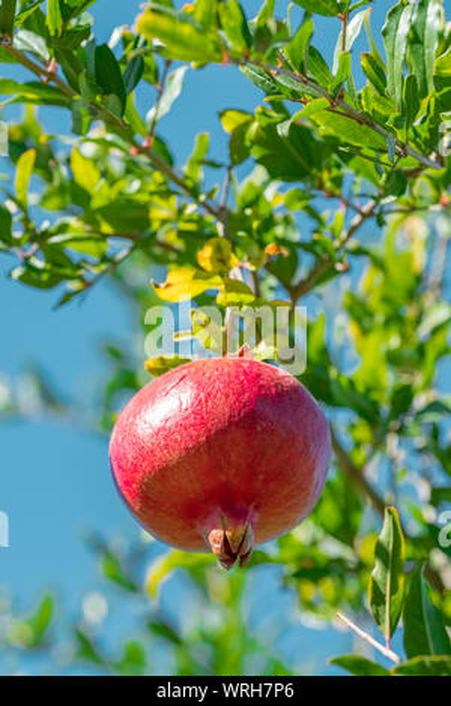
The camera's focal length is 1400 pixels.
Operator: Checking: how far is the green leaf seen at (x=388, y=576) from my camera right now, in mm?
Robot: approximately 553 mm
Operator: Width across the ripe red pomegranate seen at (x=221, y=455), please. Use mm.
Robot: approximately 85 mm
Operator: I'd like to know the width of the yellowing leaf seen at (x=185, y=284). Use mm.
Robot: approximately 14 mm
Operator: How long is the green leaf seen at (x=388, y=576), in mm?
Robot: approximately 54 mm
Operator: Report the depth value at the yellowing leaf seen at (x=185, y=284). Use mm.
Robot: approximately 635 mm
